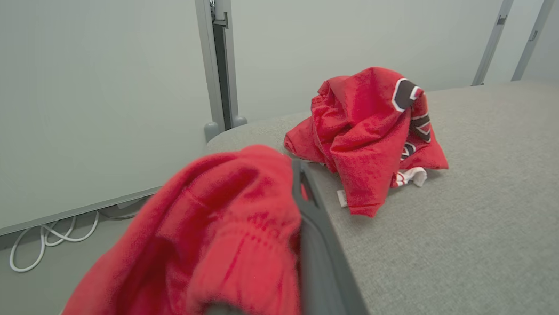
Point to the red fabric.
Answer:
(207,242)

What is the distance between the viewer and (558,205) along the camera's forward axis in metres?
0.242

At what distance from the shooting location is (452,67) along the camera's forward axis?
94.8 centimetres

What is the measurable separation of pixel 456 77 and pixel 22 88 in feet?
4.286

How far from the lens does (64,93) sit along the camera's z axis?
52.7 centimetres

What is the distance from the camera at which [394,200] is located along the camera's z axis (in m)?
0.256

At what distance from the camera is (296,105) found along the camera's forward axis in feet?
2.552

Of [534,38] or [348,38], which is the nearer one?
[348,38]

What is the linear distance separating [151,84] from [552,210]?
2.266 feet

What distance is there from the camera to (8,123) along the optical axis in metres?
0.509

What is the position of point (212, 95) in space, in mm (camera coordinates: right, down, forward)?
(-168, -155, 659)

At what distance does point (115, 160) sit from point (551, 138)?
2.784 feet

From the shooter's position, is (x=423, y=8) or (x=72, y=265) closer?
(x=72, y=265)

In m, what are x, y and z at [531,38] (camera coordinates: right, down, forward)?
(0.911, -0.432, 0.858)

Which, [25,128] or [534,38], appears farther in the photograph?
[534,38]

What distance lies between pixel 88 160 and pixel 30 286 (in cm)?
30.1

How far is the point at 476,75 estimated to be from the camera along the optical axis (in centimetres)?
102.8

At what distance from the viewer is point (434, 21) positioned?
2.626ft
